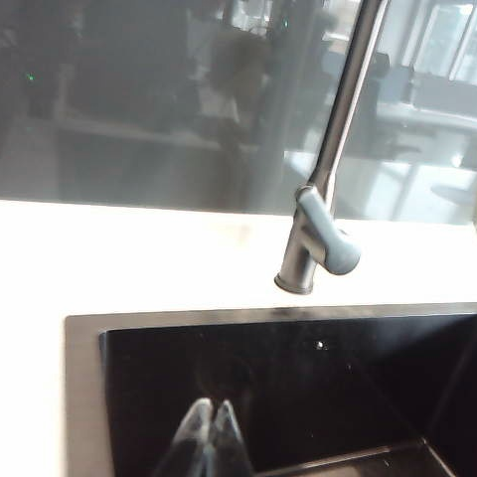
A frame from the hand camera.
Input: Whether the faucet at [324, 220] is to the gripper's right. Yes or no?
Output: Yes
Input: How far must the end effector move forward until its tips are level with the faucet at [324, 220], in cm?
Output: 30.6
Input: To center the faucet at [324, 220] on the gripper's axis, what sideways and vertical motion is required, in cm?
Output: right 6.7, down 10.5
